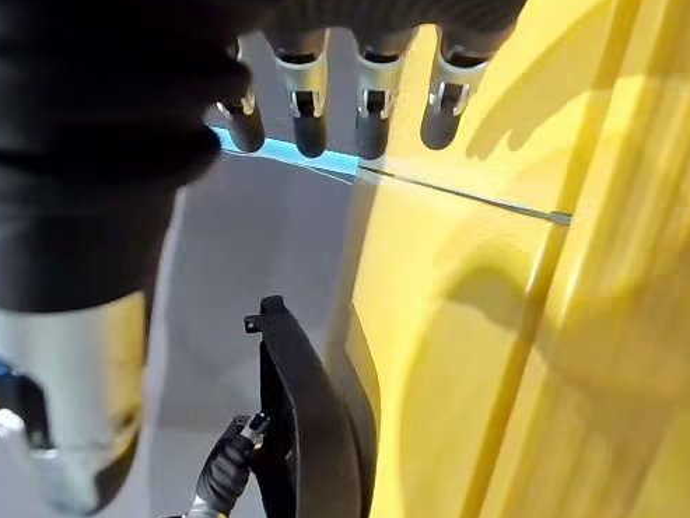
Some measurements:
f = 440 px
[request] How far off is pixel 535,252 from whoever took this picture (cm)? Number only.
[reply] 14.9
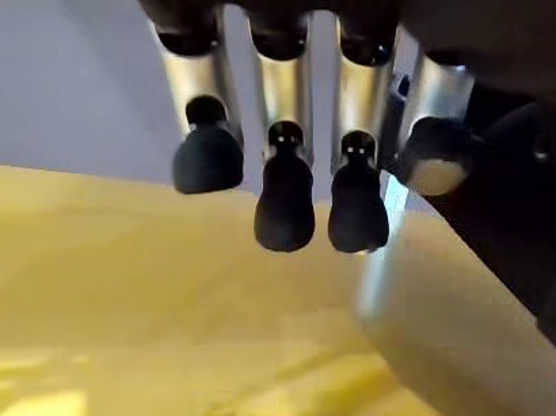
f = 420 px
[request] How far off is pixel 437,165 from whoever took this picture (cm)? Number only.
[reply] 10.7
